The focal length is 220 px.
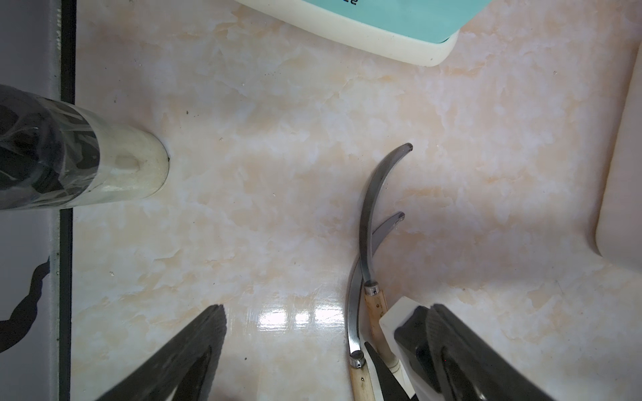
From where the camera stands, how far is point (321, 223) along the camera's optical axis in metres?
0.252

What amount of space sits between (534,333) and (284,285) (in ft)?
1.129

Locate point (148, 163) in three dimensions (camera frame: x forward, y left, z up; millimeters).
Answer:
(193, 150, 23)

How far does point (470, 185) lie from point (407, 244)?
108 millimetres

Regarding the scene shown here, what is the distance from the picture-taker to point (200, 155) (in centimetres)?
23.0

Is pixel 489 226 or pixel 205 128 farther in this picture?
pixel 489 226

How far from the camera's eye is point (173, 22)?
0.731ft

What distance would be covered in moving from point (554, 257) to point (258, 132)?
16.37 inches

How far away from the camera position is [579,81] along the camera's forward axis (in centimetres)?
30.7

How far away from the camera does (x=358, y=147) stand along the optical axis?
0.258 metres

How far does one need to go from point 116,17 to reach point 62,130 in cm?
17.0

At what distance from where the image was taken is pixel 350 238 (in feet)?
0.847

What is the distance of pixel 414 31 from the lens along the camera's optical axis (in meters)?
0.217

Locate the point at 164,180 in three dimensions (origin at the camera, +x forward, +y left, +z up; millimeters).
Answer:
(221, 157, 10)

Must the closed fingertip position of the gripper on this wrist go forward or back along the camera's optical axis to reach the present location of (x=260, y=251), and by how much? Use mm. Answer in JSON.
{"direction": "forward", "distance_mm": 147}

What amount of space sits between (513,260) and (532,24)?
292 mm

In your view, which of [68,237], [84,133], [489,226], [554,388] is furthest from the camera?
[554,388]

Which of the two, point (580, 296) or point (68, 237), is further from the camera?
point (580, 296)

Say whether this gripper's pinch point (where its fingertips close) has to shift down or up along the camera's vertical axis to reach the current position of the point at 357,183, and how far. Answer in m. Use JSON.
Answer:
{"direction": "up", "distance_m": 0.060}

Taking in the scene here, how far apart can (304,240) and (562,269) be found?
0.359 metres

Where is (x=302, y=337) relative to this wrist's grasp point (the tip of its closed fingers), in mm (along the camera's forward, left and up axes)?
(156, 24, -103)

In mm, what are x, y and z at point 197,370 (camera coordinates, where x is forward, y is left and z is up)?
(83, 47, -62)

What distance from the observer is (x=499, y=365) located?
62mm

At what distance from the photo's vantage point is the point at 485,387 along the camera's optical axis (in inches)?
2.46

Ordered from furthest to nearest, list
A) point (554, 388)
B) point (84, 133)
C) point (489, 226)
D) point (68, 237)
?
point (554, 388) > point (489, 226) > point (68, 237) > point (84, 133)

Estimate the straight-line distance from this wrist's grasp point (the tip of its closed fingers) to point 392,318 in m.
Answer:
0.093

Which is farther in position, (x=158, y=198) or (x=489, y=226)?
(x=489, y=226)
